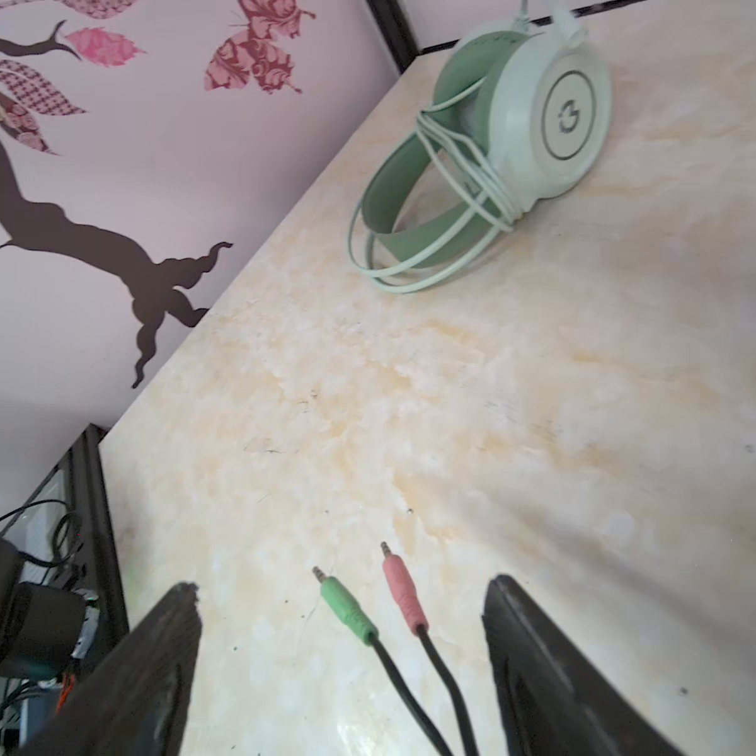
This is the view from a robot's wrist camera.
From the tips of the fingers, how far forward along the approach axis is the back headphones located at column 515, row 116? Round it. About 25 cm
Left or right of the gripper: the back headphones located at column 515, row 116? Right
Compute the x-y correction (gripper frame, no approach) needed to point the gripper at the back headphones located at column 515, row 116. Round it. Right: 12 cm and up: 10 cm
